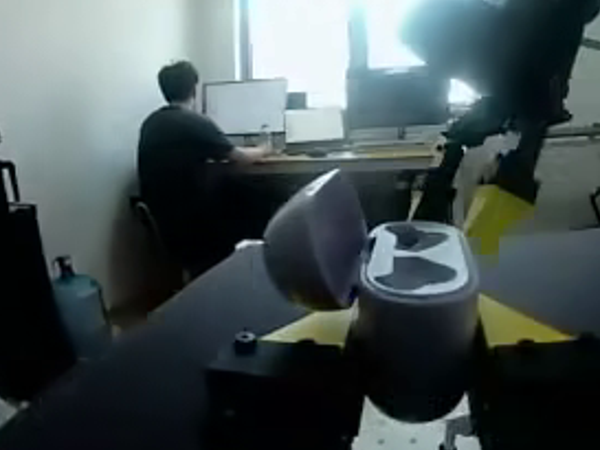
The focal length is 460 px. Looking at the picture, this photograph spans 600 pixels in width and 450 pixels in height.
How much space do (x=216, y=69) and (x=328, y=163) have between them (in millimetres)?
1388

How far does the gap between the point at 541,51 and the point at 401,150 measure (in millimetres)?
1954

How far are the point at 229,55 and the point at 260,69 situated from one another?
0.775 feet

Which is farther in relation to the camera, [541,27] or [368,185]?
[368,185]

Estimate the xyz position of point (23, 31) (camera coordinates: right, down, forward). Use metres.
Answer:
(-1.273, -0.727, 1.649)

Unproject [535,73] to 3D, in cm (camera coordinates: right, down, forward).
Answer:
(14.0, -8.9, 24.1)

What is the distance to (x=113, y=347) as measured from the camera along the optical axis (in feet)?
1.401

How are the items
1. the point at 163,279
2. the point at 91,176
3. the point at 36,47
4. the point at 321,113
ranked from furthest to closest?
the point at 163,279 > the point at 321,113 > the point at 91,176 > the point at 36,47

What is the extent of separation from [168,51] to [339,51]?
1107 mm

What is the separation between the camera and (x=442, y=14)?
246 millimetres

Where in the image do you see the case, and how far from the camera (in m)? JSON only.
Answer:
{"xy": [416, 323], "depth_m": 0.091}

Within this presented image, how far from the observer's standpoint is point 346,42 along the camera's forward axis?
2734 millimetres

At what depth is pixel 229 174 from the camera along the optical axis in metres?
2.253

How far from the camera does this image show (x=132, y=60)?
2.412 metres

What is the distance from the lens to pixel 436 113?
7.874 feet

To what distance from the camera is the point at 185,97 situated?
2.223 meters

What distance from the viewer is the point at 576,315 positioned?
37.2cm

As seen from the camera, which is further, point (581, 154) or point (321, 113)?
point (321, 113)
